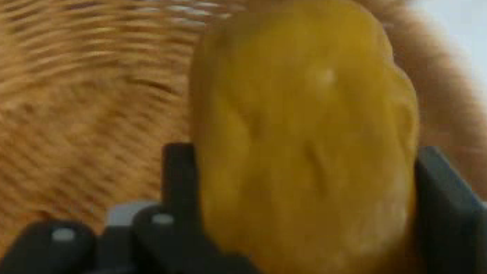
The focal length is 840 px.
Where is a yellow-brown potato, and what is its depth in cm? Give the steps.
Position in the image: (306, 146)
Opposite edges: (196, 160), (416, 150)
Apparent size = sqrt((416 - 196)^2 + (160 - 150)^2) = 220 px
Real size ≈ 4.1 cm
Distance from the camera = focal length * real size / apparent size = 840 * 4.1 / 220 = 15.7 cm
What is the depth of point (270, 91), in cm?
15.9
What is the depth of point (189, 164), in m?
0.16
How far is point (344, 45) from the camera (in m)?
0.16
